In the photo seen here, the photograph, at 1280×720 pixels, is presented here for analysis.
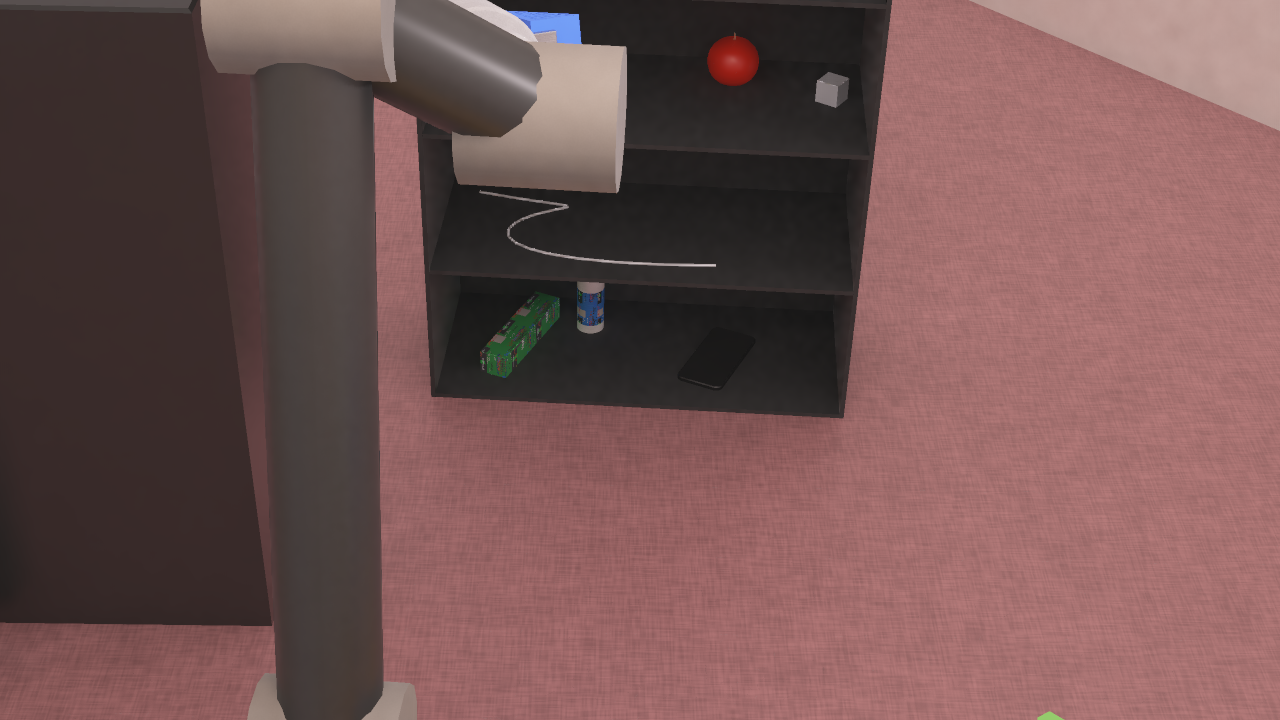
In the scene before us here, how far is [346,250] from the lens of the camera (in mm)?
846

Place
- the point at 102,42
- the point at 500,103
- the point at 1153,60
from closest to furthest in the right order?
the point at 500,103 → the point at 102,42 → the point at 1153,60

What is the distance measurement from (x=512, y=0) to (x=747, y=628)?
1033 mm

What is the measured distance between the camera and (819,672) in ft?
7.73

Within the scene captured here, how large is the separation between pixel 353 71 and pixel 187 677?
5.477 feet

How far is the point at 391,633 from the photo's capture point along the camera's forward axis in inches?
94.25

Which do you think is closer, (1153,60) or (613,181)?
(613,181)

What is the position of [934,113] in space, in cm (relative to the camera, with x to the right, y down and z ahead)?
(60.7, -50.8, 365.7)

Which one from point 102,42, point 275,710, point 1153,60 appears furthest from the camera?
point 1153,60

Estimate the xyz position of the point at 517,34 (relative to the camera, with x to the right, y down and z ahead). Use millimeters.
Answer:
(-66, -177, 963)

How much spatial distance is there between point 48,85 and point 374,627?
118.7cm

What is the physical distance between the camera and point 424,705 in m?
2.29

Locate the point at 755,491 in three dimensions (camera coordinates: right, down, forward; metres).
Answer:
(0.173, 0.197, 2.656)

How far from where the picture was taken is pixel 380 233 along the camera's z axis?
322.2cm

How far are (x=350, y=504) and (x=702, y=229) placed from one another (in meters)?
1.94

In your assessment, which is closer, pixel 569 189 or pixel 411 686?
pixel 569 189

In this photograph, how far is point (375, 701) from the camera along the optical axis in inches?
37.61

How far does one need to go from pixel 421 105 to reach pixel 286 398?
15.8cm

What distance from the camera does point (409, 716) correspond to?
0.98 m

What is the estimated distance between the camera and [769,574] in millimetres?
2508

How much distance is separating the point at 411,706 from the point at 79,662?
1491mm

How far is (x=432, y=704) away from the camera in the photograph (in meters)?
2.29
